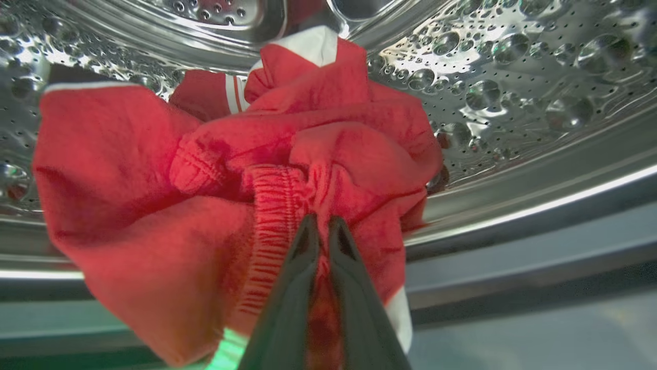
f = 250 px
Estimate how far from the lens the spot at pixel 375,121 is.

Roughly 12.8 centimetres.

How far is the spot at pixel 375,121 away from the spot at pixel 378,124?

Roughly 0.2 centimetres.

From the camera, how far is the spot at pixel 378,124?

Roughly 12.8 centimetres.

